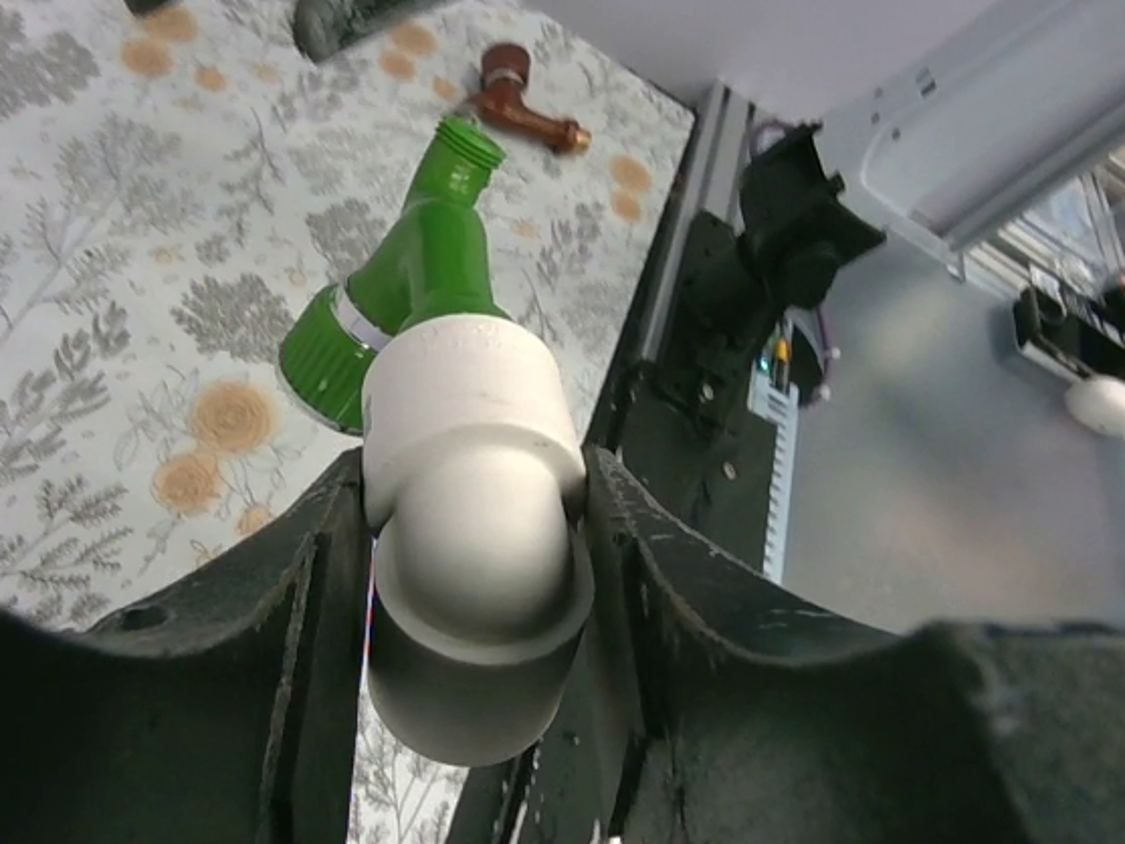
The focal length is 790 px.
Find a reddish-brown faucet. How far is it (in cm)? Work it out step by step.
Pixel: (507, 63)
Opposite edges: (482, 56), (553, 149)
Span in the image = √((553 - 482)² + (149 - 56)²) = 117 px
Real span ≈ 8.7 cm
Distance from the camera = focal length · real span / span in the image = 790 · 8.7 / 117 = 58.7 cm
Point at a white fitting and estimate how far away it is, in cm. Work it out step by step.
Pixel: (471, 455)
Opposite edges: (471, 315), (485, 763)
Span in the image = √((485 - 471)² + (763 - 315)²) = 448 px
Real span ≈ 7.1 cm
Distance from the camera = focal length · real span / span in the image = 790 · 7.1 / 448 = 12.5 cm
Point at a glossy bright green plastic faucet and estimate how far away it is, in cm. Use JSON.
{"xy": [427, 273], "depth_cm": 17.5}
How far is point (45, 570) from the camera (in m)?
0.327
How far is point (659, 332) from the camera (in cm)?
55.2
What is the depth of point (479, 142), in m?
0.212
